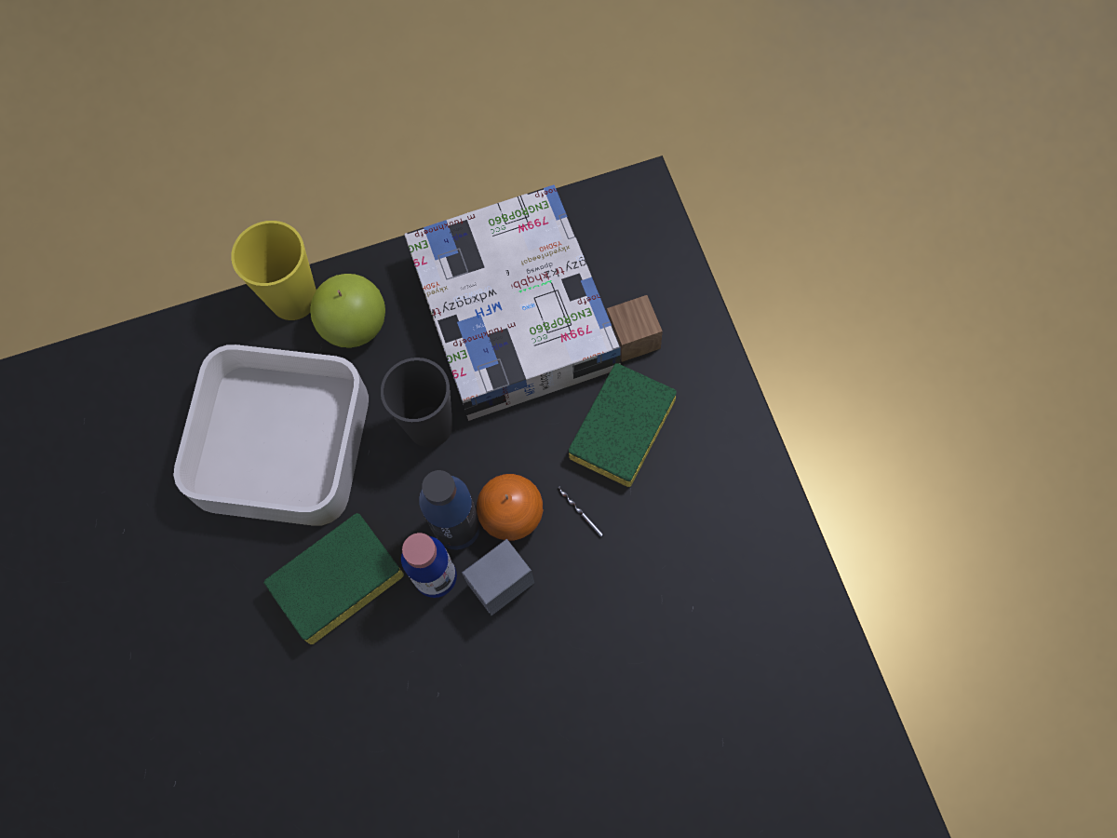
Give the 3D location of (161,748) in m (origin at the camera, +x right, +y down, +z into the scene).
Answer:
(-0.384, 0.318, 1.145)

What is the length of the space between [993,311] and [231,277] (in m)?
1.308

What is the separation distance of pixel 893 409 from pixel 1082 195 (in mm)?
534

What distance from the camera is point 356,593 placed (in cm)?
115.8

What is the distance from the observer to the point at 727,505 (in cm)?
120.6

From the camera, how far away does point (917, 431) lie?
192.1cm

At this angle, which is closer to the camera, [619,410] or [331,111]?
[619,410]

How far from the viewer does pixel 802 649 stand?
1.153m

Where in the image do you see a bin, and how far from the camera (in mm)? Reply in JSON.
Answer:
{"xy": [273, 435], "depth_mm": 1250}

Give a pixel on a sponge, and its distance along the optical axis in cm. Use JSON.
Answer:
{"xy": [333, 579], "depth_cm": 116.4}

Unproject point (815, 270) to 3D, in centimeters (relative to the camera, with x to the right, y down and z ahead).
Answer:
(44.1, -25.4, 203.0)

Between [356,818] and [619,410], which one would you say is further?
[619,410]

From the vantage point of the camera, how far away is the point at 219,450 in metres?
1.247

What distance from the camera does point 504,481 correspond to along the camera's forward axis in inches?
45.87

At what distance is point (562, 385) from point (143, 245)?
1160 mm

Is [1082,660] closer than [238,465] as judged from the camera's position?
No

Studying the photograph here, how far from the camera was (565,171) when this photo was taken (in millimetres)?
2118

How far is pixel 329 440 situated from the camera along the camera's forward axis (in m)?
1.245

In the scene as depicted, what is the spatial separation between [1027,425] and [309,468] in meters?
1.226
